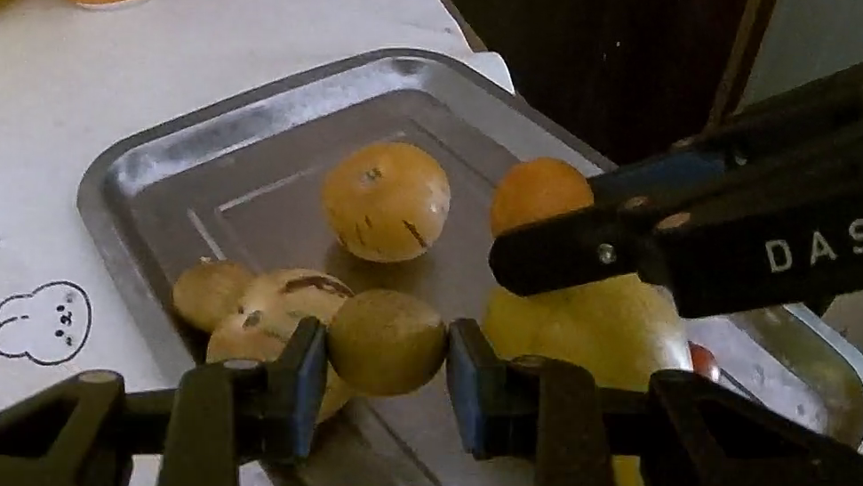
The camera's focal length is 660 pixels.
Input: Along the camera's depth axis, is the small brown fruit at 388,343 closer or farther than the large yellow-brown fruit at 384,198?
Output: closer
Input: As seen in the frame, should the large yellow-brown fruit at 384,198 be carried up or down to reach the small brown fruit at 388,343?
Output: down
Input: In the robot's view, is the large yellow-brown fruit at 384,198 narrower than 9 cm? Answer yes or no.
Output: yes
